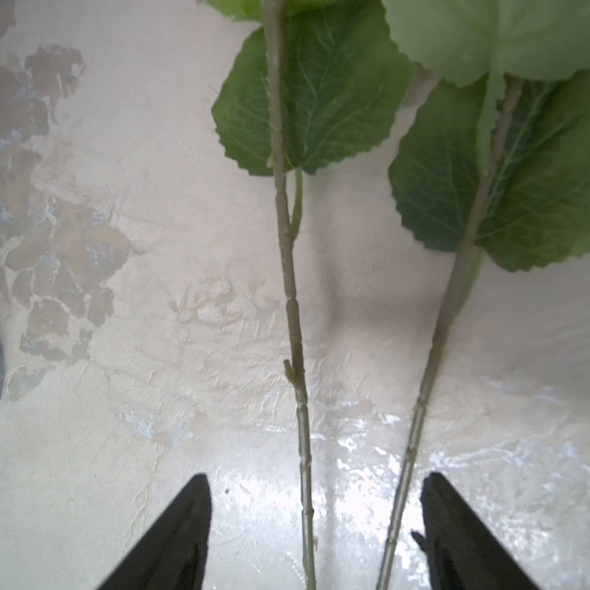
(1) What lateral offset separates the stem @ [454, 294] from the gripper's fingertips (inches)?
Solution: 1.9 inches to the right
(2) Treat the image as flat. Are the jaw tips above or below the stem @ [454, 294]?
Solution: below
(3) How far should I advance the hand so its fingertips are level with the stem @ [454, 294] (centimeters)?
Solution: 5.2 centimeters
